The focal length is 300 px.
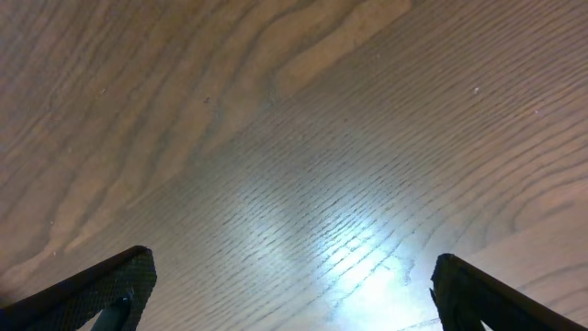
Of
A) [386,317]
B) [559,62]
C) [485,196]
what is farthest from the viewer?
[386,317]

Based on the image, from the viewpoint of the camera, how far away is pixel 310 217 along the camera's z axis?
22.3 centimetres

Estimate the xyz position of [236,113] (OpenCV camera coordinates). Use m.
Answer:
(-0.037, -0.034, 0.203)

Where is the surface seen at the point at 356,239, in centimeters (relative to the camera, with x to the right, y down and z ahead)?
(5.0, 5.7, 22.7)

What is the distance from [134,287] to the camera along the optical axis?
87 mm

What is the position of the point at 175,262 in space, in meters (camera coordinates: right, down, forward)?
(-0.096, 0.081, 0.246)

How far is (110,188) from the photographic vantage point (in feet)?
0.748

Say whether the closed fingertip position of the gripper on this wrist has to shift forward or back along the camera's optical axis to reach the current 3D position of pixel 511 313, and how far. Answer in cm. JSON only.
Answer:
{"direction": "back", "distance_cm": 3.1}

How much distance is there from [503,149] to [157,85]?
0.235 meters

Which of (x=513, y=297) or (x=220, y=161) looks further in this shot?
(x=220, y=161)

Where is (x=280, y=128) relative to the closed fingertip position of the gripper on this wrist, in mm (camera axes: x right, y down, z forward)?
(-7, -59, 109)

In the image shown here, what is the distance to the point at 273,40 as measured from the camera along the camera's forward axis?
0.612 feet

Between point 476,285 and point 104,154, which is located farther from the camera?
point 104,154

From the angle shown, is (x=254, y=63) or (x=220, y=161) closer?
(x=254, y=63)

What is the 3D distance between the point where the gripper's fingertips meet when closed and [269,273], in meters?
0.158

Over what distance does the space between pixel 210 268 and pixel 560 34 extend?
286 millimetres

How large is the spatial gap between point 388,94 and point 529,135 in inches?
3.82

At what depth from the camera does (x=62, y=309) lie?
0.061 meters

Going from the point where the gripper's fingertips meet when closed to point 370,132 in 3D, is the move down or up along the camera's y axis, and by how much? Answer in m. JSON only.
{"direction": "up", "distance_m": 0.056}

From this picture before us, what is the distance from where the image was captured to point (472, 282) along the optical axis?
76mm

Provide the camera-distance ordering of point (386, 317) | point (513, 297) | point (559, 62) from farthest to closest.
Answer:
point (386, 317) > point (559, 62) > point (513, 297)

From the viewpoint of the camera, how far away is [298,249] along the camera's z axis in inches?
9.17

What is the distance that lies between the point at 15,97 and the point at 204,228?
0.163m

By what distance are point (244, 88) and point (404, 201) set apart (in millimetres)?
137

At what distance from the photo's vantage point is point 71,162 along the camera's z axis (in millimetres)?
223

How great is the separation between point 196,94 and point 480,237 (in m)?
0.229

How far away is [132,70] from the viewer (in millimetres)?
198
